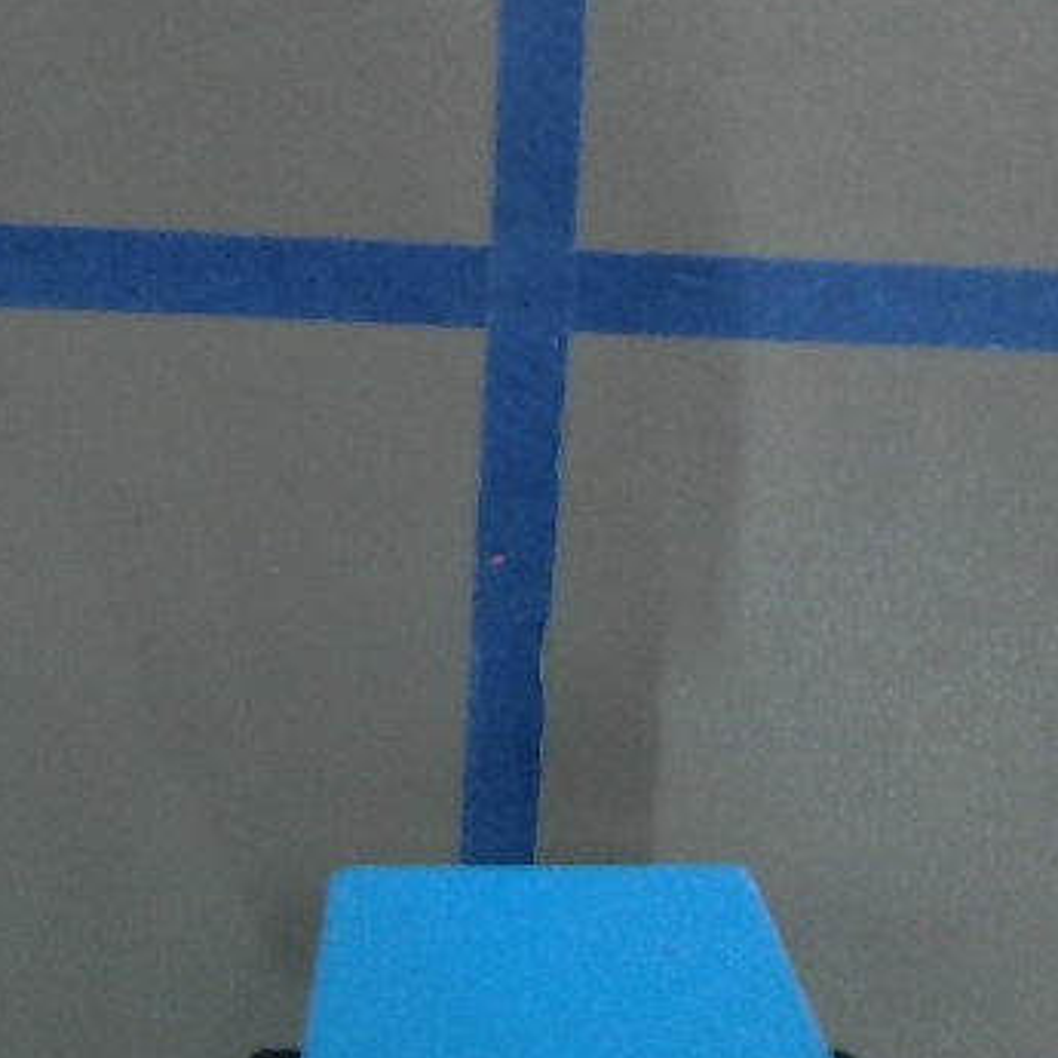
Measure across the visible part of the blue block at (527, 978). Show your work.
True span ≈ 4.7 cm
Edges: (314, 978), (795, 978)
Span in pixels = 795 − 314 = 481 px
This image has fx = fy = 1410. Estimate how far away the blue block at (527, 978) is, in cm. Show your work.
Depth = focal length × true span / span in pixels = 1410 × 4.7 / 481 = 13.8 cm
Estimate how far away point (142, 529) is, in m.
0.174
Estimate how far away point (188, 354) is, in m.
0.170
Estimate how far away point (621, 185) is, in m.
0.165
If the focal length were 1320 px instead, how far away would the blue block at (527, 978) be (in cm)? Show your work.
Depth = focal length × true span / span in pixels = 1320 × 4.7 / 481 = 12.9 cm
